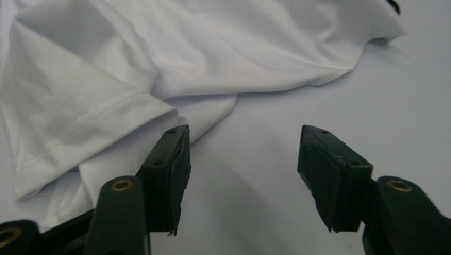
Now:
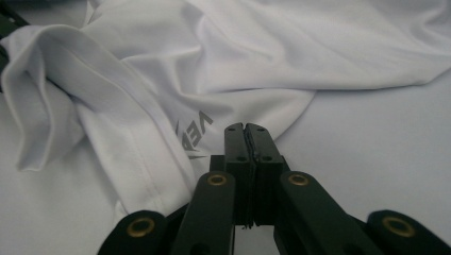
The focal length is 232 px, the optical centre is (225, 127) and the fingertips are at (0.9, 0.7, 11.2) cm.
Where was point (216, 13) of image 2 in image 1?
[145, 25]
